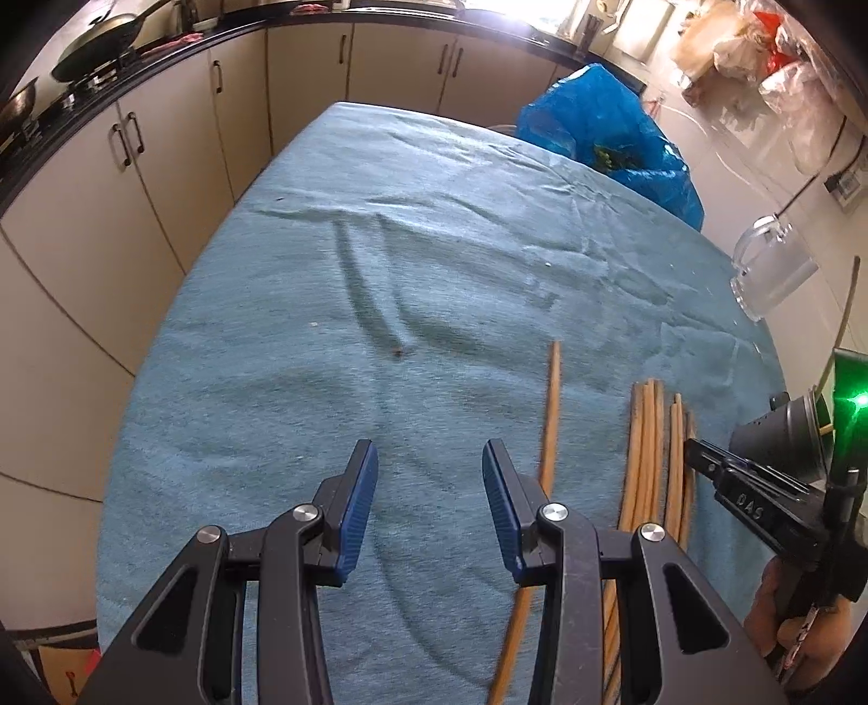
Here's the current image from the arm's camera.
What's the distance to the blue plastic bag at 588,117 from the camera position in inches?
The camera is separated from the blue plastic bag at 588,117 by 18.2 in.
